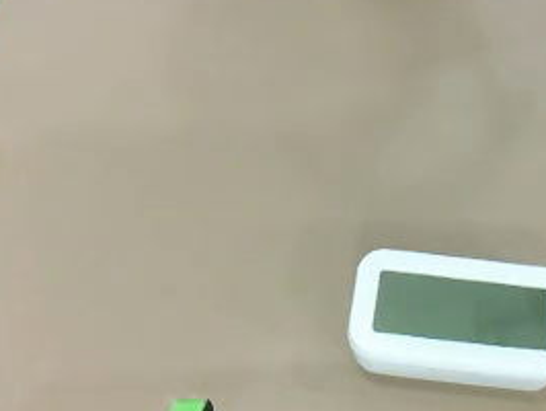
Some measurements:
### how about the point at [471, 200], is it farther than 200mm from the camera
yes

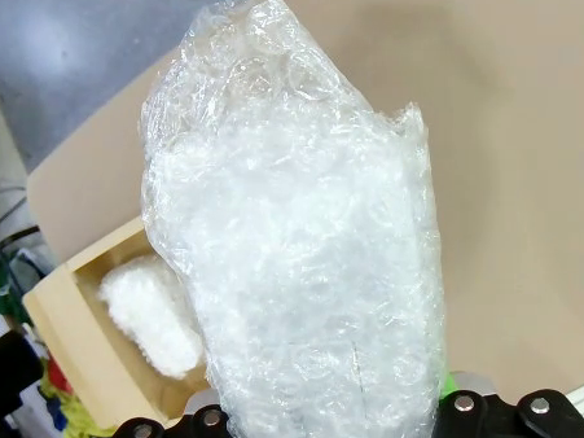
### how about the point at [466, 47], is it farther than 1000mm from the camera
no

